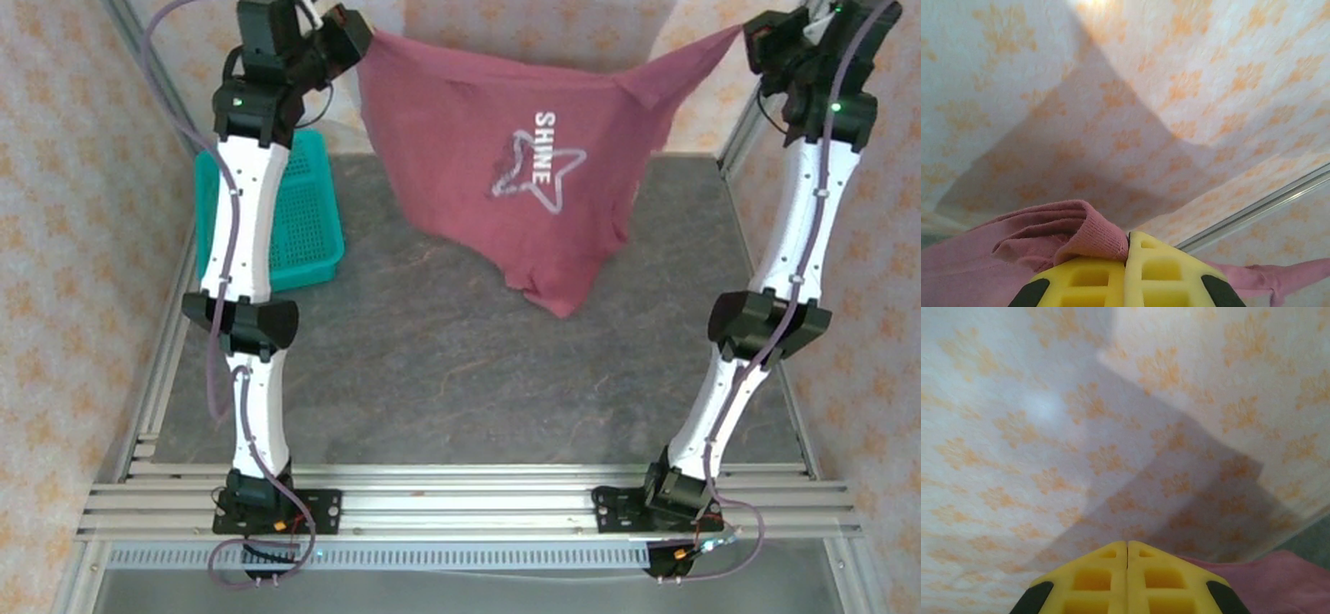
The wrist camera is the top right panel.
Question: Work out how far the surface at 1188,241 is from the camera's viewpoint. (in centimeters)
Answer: about 88.2 cm

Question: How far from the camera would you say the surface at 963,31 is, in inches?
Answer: about 9.0 in

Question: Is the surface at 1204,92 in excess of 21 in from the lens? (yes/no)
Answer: no

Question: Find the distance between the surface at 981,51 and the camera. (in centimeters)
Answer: about 24.5 cm

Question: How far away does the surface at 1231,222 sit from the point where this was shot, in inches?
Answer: about 31.2 in

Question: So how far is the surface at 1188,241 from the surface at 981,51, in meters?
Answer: about 0.841 m

